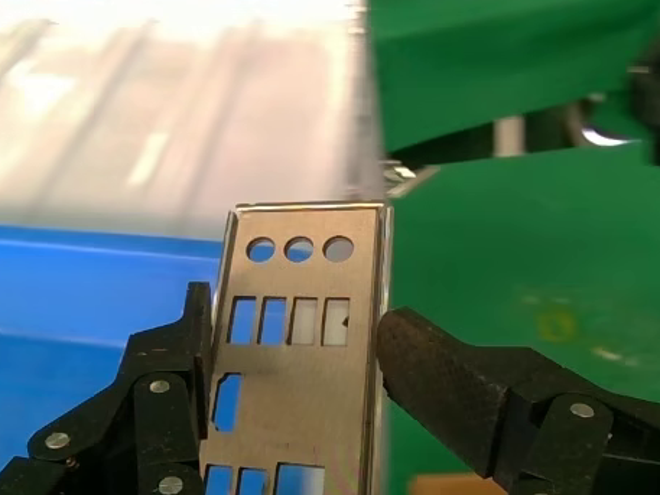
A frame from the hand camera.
[request] I'm wondering how far the spot at (188, 132) is from the spot at (522, 267). Measure in inches.
[reply] 16.4 inches
[request] Camera distance of the spot at (522, 267)? Measure in inches.
[reply] 29.3 inches
[request] In this photo, does the spot at (441, 119) lie less than 30 inches from the point the shot was taken from? True or false?
[reply] false
[request] Give the depth of the spot at (215, 159) relative to the camera. Measure in inches.
[reply] 19.5 inches
[request] how far away is the spot at (279, 100) from the spot at (293, 2)
Measure in inches.
[reply] 7.4 inches
[request] Okay, the spot at (627, 189) versus the spot at (293, 2): which one's closer to the camera?
[reply] the spot at (293, 2)
